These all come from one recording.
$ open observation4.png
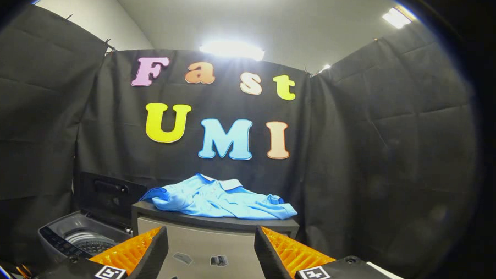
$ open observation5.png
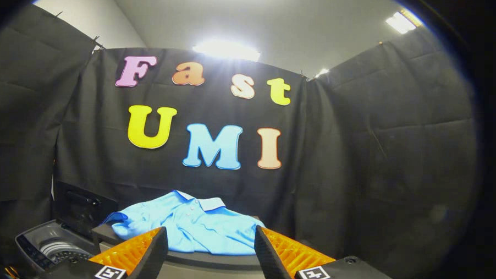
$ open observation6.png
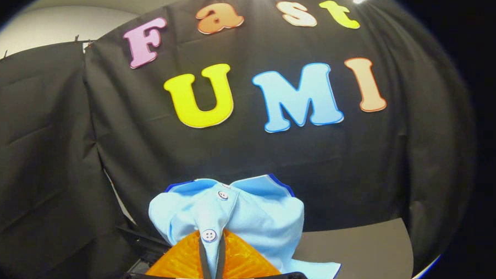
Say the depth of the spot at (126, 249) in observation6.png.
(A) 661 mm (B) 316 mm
A
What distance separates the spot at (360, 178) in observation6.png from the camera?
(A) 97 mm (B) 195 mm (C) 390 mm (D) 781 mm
D
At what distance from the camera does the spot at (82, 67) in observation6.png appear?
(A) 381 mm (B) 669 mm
B
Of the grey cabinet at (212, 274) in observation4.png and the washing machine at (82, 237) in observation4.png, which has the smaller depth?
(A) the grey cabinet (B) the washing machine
A
